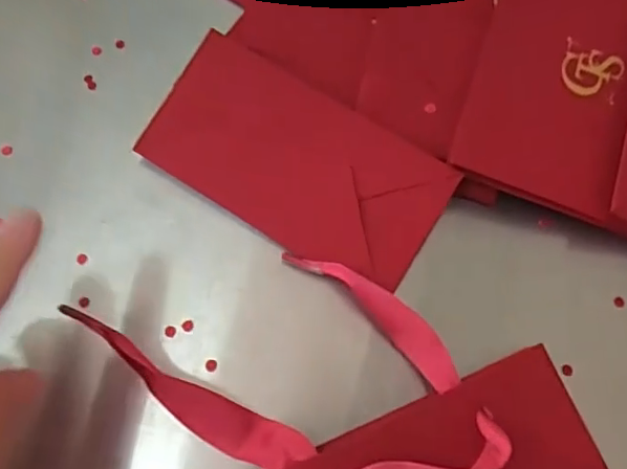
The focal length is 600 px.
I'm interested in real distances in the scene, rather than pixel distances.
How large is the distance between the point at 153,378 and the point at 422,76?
0.183 meters

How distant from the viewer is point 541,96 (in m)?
0.284

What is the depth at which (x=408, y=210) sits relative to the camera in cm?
27.4

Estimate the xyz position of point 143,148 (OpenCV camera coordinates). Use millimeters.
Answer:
(-81, -41, 288)

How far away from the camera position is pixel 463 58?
291 mm

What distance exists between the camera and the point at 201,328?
379mm

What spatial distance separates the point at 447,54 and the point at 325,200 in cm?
9.4

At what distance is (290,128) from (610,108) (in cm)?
15.0

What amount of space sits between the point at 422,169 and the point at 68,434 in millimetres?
226

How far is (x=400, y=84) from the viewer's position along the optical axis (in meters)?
0.289

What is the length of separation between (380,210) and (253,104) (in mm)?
77

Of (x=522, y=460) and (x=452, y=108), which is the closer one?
(x=522, y=460)

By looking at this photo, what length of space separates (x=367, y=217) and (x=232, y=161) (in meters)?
0.067

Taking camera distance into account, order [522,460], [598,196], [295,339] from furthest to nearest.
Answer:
1. [295,339]
2. [598,196]
3. [522,460]

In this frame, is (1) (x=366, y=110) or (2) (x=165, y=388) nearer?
(2) (x=165, y=388)

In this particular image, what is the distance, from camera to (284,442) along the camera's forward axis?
0.804 feet

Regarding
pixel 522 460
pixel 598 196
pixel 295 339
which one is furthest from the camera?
pixel 295 339

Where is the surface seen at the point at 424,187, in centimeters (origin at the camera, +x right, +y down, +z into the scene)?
(5.0, -2.1, 27.4)

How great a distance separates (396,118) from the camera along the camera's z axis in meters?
0.283

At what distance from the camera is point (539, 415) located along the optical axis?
0.246 m

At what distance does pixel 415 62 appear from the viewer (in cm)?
29.2

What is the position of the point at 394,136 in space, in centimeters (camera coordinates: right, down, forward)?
(3.8, -4.6, 28.1)

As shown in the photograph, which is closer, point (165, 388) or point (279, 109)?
point (165, 388)
